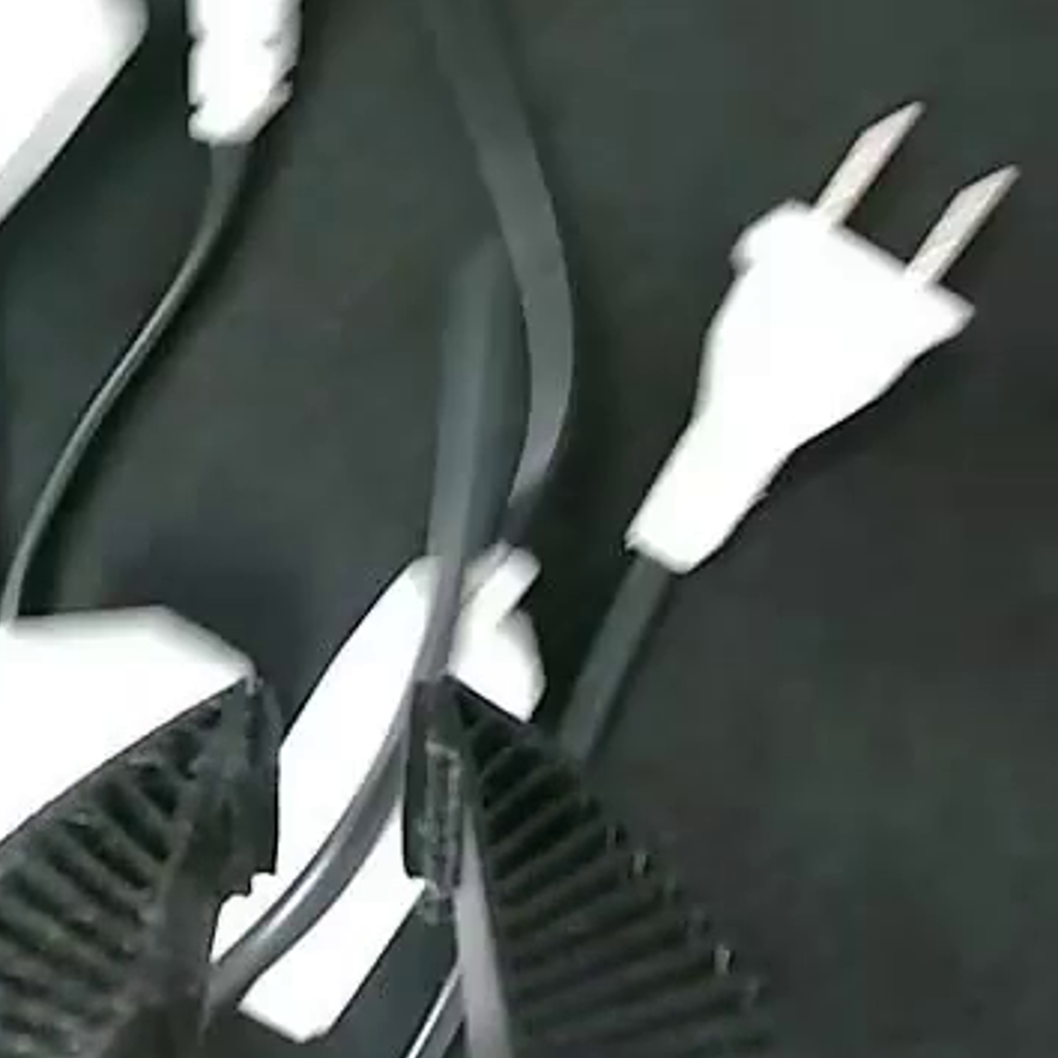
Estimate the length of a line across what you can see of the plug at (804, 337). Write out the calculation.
Actual size ≈ 2.4 cm
Endpoints: (732, 257), (866, 406)
Size in pixels = √((866 - 732)² + (406 - 257)²) = 200 px
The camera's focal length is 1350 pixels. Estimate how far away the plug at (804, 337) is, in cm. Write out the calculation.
Depth = focal length · actual size / size in pixels = 1350 · 2.4 / 200 = 16.2 cm
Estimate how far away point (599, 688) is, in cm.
17.3
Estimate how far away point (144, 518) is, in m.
0.175
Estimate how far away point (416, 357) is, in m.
0.167
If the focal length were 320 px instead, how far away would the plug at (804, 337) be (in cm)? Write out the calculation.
Depth = focal length · actual size / size in pixels = 320 · 2.4 / 200 = 3.8 cm
